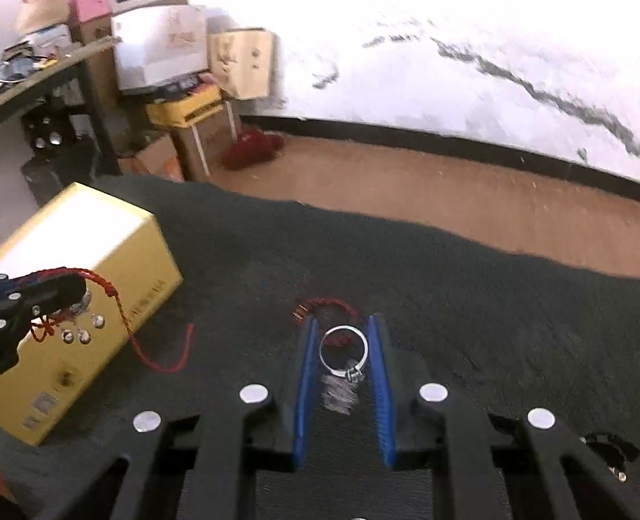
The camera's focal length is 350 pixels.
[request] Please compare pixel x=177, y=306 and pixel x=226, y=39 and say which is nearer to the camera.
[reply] pixel x=177, y=306
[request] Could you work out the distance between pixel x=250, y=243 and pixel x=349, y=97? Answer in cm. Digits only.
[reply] 126.8
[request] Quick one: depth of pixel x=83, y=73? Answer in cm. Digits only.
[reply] 79.1
